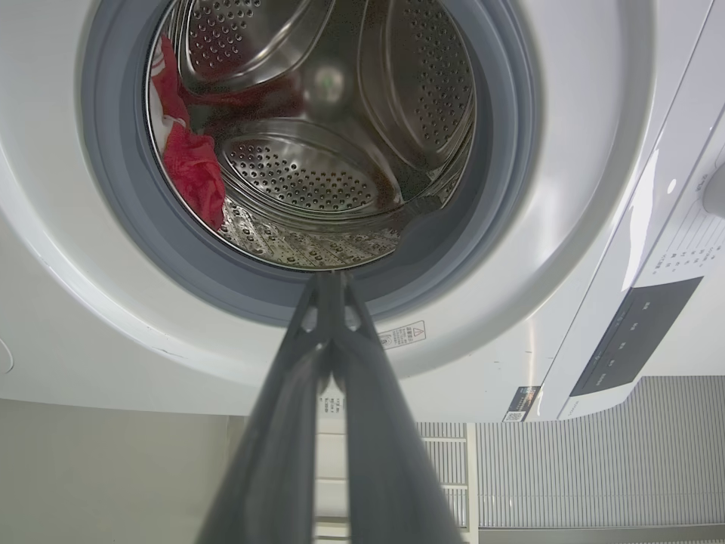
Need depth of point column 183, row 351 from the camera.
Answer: 39.5 cm
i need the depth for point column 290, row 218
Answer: 74.0 cm
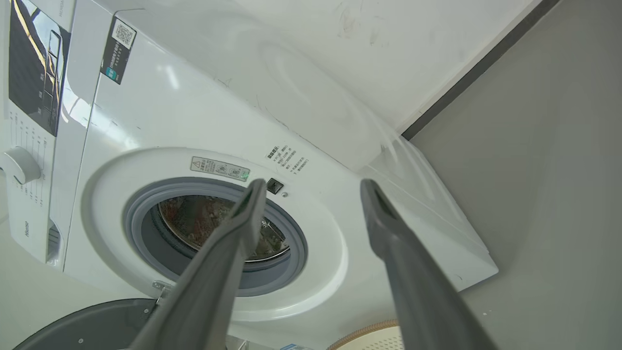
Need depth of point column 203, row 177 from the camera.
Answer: 36.3 cm
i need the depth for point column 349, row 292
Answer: 50.2 cm
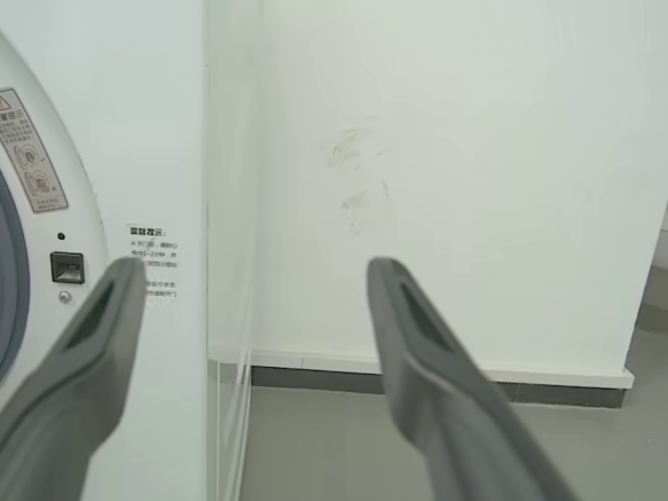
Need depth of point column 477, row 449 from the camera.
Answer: 7.7 cm
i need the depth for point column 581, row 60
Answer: 94.4 cm
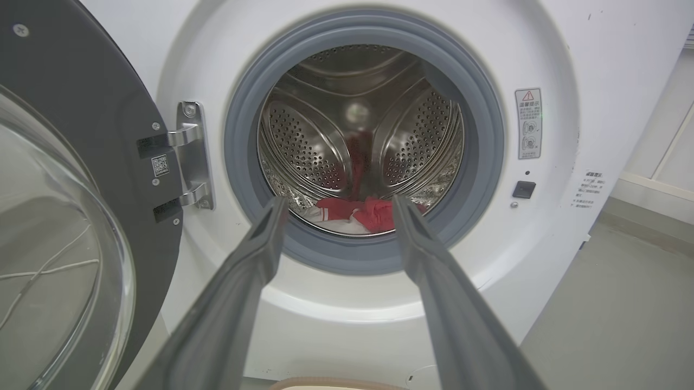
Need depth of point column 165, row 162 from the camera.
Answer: 28.3 cm
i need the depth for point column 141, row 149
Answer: 26.3 cm
